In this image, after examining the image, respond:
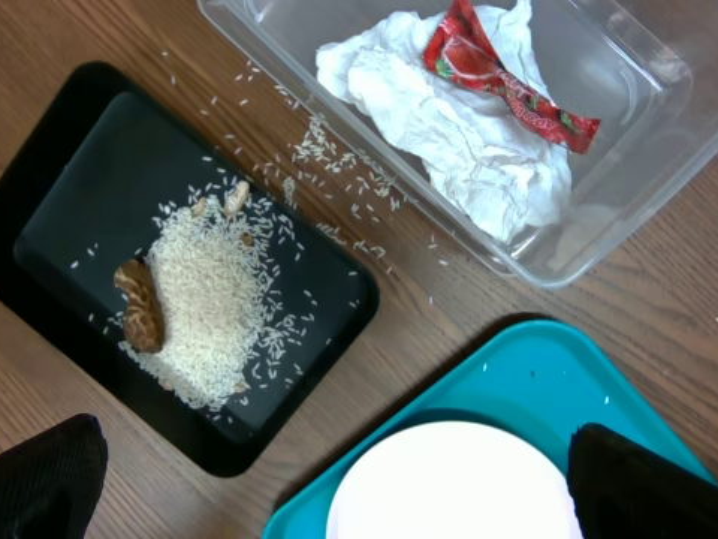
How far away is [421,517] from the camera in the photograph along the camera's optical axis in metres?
0.364

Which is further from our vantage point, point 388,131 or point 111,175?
point 111,175

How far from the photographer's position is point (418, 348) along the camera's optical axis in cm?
36.6

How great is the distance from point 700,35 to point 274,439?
0.390 meters

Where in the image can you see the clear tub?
(667,166)

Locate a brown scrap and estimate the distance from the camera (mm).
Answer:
[141,301], 353 mm

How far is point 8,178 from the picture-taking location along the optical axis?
0.357 m

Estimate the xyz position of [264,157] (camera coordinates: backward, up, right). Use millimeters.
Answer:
(-364, 84, -72)

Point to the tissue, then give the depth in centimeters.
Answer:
(458, 136), 30.9 centimeters

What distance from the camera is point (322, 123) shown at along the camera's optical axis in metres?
0.361

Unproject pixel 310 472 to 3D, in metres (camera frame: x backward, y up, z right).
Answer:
(-0.374, -0.157, -0.038)

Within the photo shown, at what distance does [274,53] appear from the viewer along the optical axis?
0.356 m

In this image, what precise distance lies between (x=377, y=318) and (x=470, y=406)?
95 mm

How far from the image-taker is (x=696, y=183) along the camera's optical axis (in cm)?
35.1

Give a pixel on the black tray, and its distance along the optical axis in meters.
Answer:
(41, 211), 0.371 meters

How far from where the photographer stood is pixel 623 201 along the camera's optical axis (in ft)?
0.921

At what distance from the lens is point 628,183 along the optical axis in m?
0.313

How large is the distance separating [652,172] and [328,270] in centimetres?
21.4

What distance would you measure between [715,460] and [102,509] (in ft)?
1.554

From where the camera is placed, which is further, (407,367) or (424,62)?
(407,367)
